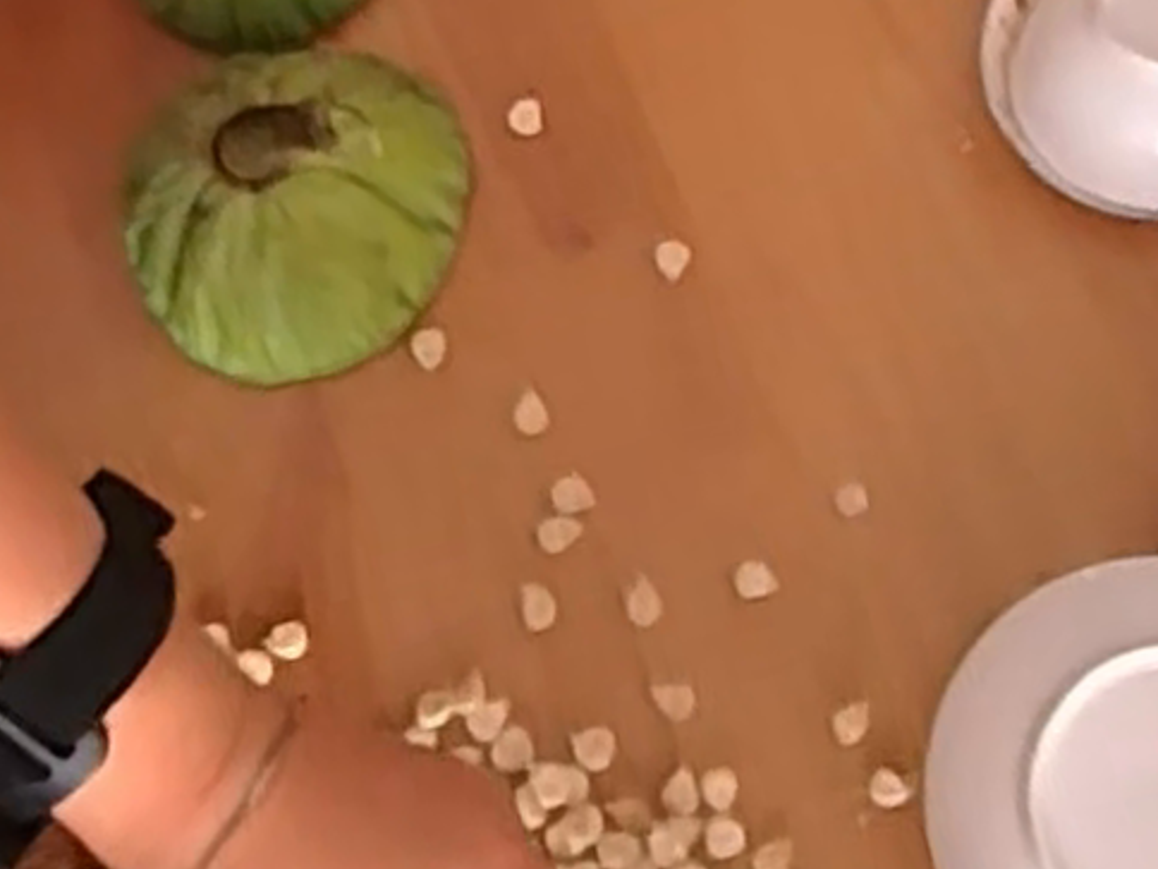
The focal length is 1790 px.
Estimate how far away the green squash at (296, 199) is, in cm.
52.8
